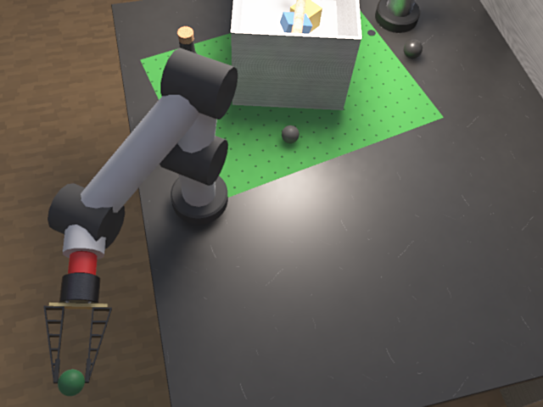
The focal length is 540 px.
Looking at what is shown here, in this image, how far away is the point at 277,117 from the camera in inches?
48.87

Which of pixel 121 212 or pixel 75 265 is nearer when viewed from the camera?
pixel 75 265

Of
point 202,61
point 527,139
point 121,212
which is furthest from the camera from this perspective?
point 527,139

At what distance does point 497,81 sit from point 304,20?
49.9 cm

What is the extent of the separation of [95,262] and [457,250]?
2.305ft

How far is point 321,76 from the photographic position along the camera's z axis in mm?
1166

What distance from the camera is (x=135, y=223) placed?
2.00 meters

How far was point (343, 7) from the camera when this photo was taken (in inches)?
51.44

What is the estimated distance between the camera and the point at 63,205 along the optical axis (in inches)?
35.35

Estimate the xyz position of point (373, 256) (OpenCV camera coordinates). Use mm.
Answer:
(205, 106, 1078)

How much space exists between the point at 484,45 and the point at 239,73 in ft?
2.20

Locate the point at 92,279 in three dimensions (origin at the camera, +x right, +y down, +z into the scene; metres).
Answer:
(-0.293, 0.125, 0.872)

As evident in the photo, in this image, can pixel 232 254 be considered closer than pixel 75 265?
No

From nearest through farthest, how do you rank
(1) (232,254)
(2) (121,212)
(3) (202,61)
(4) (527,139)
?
1. (3) (202,61)
2. (2) (121,212)
3. (1) (232,254)
4. (4) (527,139)

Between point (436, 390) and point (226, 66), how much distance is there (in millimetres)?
666

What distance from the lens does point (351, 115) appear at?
1.25 m

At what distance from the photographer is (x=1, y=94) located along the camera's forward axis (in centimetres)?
227.9

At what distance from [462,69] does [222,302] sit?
0.84 m

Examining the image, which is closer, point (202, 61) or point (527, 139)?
point (202, 61)

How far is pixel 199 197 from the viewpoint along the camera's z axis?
1.05 meters

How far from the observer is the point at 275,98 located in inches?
48.50

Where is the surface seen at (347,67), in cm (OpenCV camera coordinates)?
(16.1, -28.9, 114.0)

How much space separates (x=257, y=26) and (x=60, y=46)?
1430 mm
